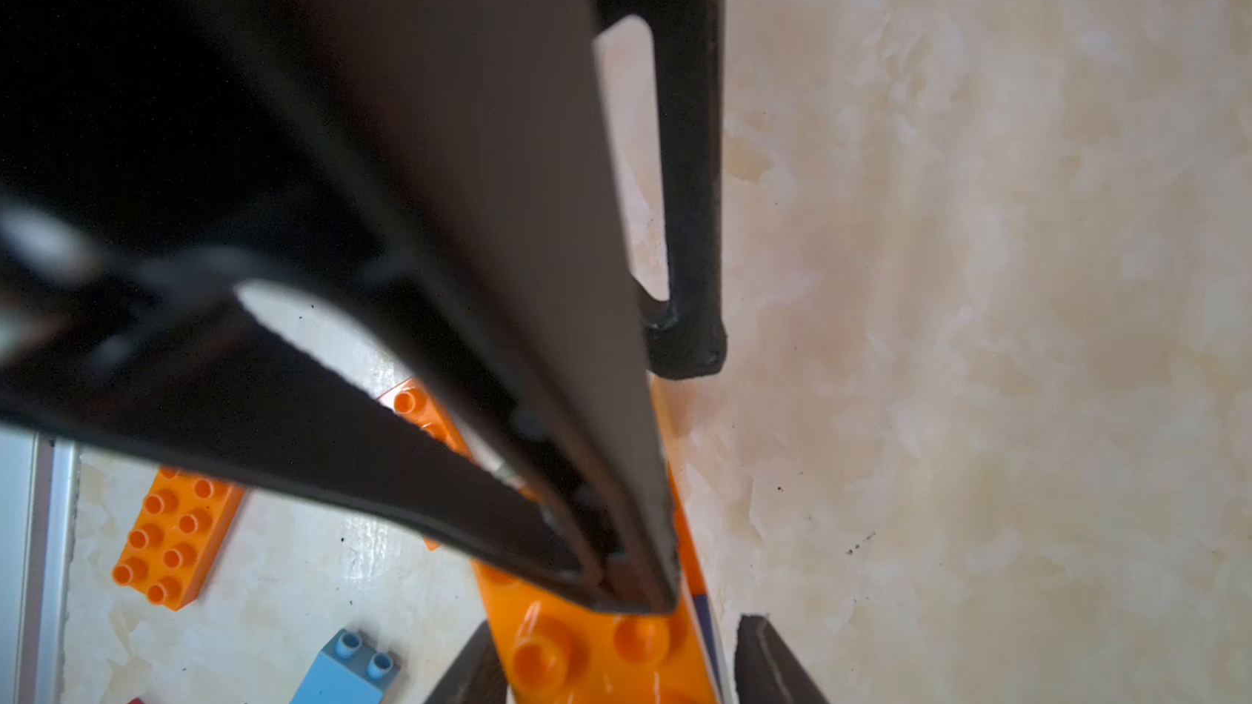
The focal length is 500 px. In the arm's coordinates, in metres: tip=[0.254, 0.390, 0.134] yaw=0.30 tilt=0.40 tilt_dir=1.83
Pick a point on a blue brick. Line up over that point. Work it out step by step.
Blue brick: at (334, 703)
Spot straight below the gripper: (619, 649)
Gap right in the image ≈ -0.118 m
Gap up in the image ≈ -0.089 m
Image right, in the arm's axes = (cos(yaw), sin(yaw)) = (cos(0.30), sin(0.30)) = (0.955, 0.296)
Image up, in the arm's axes = (-sin(yaw), cos(yaw)) = (-0.296, 0.955)
Move = gap right · image right + gap up · image up = -0.118 · (0.955, 0.296) + (-0.089) · (-0.296, 0.955) = (-0.086, -0.120) m
Goal = tip + move = (0.254, 0.390) + (-0.086, -0.120) = (0.168, 0.270) m
Distance to move = √((-0.086)² + (-0.120)²) = 0.148 m
Lined up before the move (within 0.02 m)? 0.148 ≥ 0.02, so no
